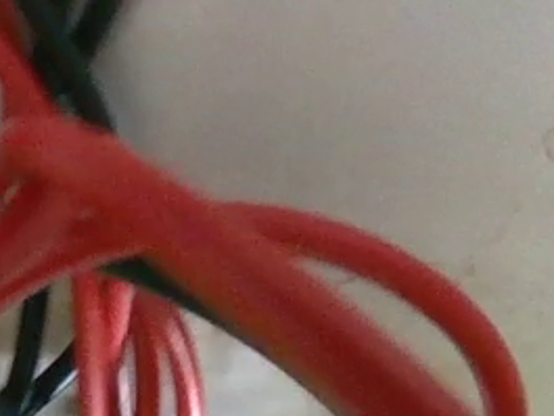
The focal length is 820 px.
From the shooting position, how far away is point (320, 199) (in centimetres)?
9.1

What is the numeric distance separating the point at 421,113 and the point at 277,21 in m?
0.02

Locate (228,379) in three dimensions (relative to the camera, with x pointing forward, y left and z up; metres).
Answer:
(0.101, 0.006, -0.021)

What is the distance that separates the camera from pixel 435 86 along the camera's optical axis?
0.09m

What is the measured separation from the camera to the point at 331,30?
8.4 centimetres

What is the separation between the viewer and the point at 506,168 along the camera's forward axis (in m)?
0.09

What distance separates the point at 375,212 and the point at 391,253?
0.035 feet

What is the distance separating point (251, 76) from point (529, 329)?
1.58 inches

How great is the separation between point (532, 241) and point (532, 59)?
0.02 metres

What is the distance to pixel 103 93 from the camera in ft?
0.29

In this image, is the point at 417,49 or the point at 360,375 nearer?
the point at 360,375

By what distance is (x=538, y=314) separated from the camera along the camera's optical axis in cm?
9.3

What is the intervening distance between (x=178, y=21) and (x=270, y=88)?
0.039 ft

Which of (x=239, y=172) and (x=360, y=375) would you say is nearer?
(x=360, y=375)

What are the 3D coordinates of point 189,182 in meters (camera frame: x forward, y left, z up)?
(0.091, 0.010, 0.003)

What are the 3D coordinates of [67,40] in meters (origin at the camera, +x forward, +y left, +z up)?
(0.082, 0.021, 0.017)

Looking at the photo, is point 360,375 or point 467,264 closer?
point 360,375

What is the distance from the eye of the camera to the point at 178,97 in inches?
3.46

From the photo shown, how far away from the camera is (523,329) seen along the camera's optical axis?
0.09 meters

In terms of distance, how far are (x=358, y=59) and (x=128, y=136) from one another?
2.6cm

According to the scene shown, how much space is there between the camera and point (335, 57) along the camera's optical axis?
85 millimetres
